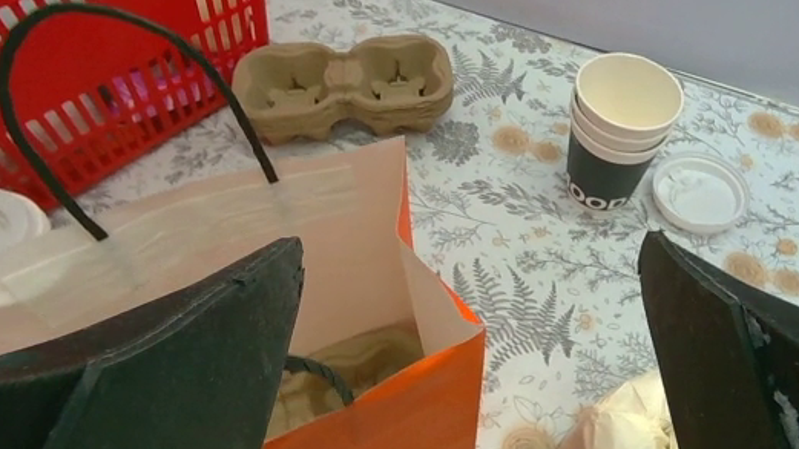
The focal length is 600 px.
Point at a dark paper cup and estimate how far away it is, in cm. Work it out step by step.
Position in the image: (603, 175)
Edges: (567, 161), (638, 181)
Apparent span = sqrt((638 - 567)**2 + (181 - 161)**2) = 74 px
Physical span ~ 6.6 cm
Depth = focal length * physical span / apparent span = 600 * 6.6 / 74 = 53.5 cm
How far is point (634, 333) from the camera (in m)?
0.513
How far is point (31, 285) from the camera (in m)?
0.252
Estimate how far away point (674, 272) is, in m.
0.126
